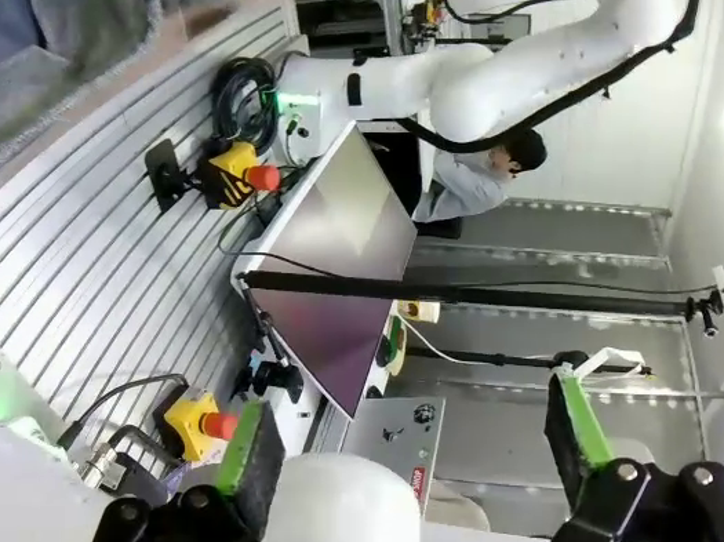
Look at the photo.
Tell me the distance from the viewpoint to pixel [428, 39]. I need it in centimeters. 210.8
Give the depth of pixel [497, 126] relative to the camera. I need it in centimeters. 76.3
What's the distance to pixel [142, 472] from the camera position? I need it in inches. 21.0
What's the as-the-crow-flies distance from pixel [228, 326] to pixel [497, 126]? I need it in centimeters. 55.0
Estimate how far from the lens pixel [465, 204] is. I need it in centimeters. 273.1
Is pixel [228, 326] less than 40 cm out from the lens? no
